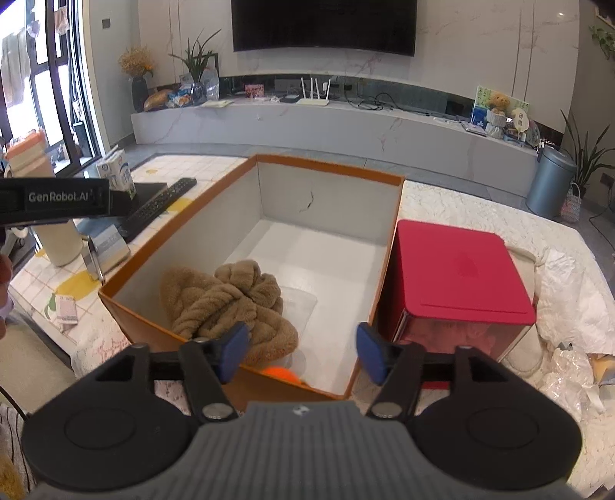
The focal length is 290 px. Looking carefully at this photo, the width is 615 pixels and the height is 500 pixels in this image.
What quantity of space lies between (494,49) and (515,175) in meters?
0.778

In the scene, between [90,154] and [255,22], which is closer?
[255,22]

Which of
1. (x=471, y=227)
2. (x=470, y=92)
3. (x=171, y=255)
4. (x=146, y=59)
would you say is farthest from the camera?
(x=146, y=59)

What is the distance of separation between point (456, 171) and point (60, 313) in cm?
177.5

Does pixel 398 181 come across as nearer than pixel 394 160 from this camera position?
Yes

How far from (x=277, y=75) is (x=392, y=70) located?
755 mm

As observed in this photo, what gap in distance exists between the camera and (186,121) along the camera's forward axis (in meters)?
1.792

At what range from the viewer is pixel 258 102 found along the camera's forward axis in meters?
1.623

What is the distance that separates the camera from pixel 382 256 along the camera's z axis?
0.375 metres

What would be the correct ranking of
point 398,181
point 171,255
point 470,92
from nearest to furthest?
point 171,255, point 398,181, point 470,92

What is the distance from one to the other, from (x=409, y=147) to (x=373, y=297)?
141.8 centimetres

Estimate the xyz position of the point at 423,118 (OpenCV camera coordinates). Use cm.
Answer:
(67.4, -79.8, 139.5)

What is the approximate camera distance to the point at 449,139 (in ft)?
4.398

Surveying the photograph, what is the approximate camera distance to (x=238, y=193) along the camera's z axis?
36.2cm

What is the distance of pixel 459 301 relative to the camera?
0.584ft

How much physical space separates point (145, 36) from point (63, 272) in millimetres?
2433

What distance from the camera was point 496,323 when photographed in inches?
6.48

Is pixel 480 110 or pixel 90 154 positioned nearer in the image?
pixel 480 110

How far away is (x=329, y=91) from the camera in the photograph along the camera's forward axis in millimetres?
1589

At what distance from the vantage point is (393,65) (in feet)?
4.475

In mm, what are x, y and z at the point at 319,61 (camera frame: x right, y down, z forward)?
(97, -1232, 1484)

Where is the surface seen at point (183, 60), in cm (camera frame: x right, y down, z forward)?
(-90.2, -147.8, 161.6)

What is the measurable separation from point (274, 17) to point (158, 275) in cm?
179.4
